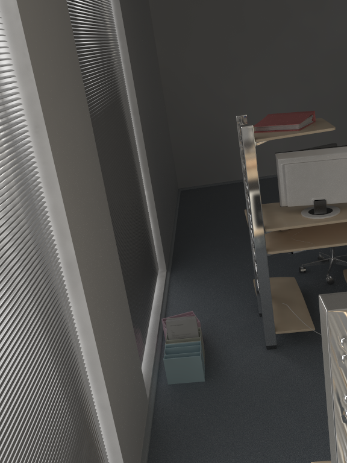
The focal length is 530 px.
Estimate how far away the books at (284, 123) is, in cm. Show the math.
Edge pixels: (255, 124), (315, 120)
Real size ≈ 39.0 cm
Apparent size = sqrt((315 - 255)^2 + (124 - 120)^2) = 60 px
Distance from the camera = focal length * real size / apparent size = 530 * 39.0 / 60 = 344.5 cm
